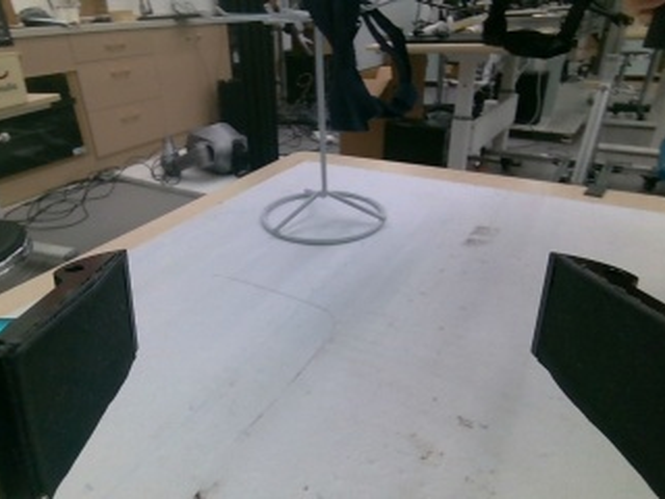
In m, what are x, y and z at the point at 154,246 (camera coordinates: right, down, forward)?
(-0.181, -0.003, 0.444)

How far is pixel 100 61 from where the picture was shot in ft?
8.300

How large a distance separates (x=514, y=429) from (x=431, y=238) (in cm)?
23.2

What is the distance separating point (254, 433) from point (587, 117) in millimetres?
3698

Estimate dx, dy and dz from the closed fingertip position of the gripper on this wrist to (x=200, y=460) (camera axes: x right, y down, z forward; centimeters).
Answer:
(-6.8, 10.3, 11.7)

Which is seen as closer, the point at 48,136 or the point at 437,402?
the point at 437,402

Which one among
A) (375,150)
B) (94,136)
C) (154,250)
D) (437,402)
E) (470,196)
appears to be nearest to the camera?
(437,402)

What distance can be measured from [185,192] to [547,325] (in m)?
2.405

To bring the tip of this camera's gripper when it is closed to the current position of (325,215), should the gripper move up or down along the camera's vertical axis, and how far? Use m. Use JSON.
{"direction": "up", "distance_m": 0.046}

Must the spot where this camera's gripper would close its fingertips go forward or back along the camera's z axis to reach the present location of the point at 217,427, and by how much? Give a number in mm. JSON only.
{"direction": "forward", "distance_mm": 136}

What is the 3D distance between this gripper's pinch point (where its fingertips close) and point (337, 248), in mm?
325

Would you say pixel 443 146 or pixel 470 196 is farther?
pixel 443 146

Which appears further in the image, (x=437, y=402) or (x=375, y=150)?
(x=375, y=150)

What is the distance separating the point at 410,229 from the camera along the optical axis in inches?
18.69

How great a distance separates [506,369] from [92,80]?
2892mm

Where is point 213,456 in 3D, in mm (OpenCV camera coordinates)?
(-63, 110, 233)

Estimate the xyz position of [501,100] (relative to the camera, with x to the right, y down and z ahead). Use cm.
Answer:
(89.9, -79.8, 250.6)

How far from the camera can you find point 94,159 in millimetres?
2644

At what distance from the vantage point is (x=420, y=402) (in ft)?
0.882

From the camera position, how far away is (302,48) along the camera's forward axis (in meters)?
3.388

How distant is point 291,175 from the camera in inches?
24.82

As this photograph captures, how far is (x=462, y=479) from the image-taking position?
0.742ft

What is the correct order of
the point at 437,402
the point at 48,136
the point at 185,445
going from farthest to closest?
1. the point at 48,136
2. the point at 437,402
3. the point at 185,445

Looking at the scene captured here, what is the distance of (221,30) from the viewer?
3206 mm

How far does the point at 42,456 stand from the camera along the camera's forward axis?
0.057m

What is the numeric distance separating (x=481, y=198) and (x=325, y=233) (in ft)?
0.670

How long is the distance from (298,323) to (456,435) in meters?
0.134
